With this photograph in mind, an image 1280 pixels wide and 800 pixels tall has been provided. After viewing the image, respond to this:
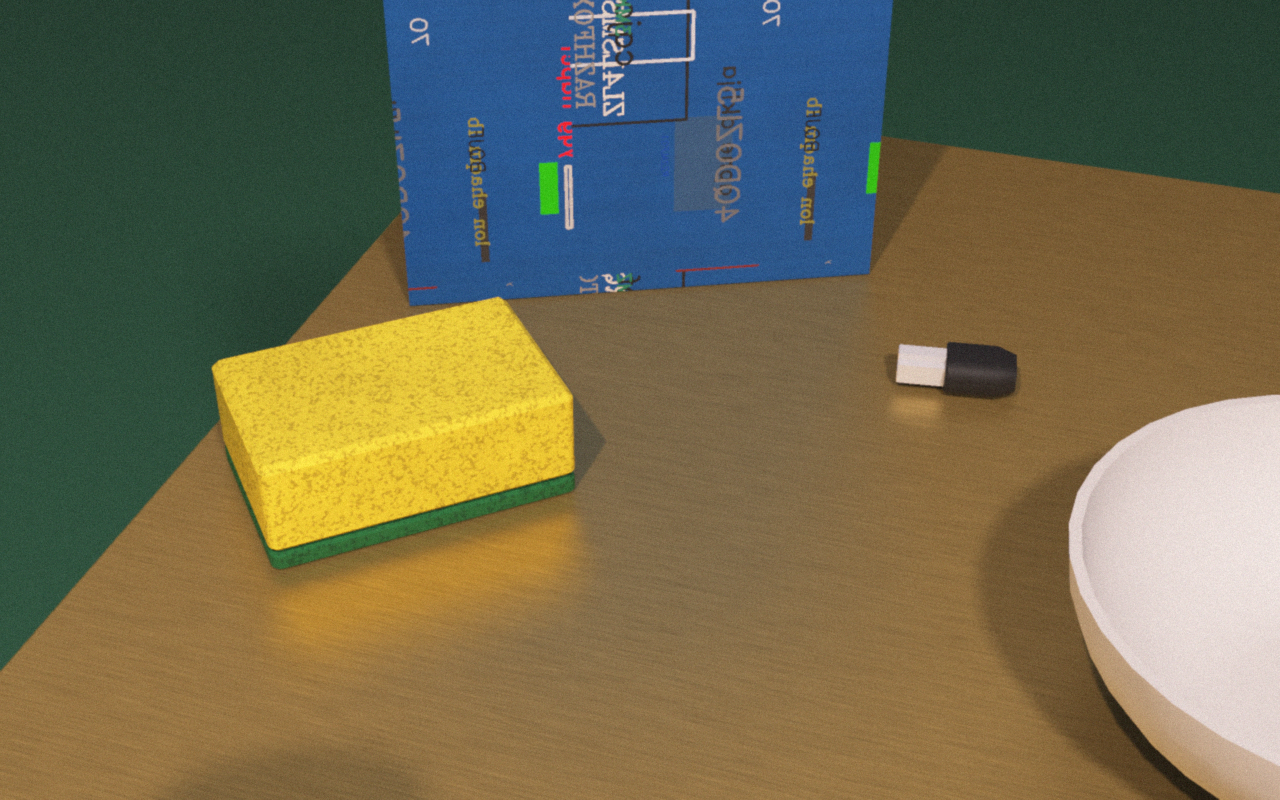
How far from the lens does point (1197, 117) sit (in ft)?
7.063

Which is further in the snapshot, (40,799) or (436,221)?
(436,221)

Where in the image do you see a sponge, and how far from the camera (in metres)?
(394,430), 0.493 metres

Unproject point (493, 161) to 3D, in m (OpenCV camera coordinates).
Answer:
(-0.047, -0.077, 0.582)

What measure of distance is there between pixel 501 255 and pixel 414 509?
0.412ft

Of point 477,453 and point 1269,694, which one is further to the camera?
point 477,453

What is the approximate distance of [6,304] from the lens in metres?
1.813

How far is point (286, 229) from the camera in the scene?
1935 millimetres

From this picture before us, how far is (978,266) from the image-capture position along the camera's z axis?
2.073 ft

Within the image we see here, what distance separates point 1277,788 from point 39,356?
5.048 feet

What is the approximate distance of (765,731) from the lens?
17.72 inches

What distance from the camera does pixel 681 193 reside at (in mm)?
598

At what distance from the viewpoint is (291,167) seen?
204.9 centimetres

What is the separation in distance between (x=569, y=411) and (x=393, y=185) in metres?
1.545

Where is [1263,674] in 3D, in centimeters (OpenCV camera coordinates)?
(15.9, 7.0, 46.1)

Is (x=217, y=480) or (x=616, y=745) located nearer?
(x=616, y=745)

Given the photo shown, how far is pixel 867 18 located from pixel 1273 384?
0.569 feet

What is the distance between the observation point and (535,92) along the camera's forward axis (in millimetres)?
570
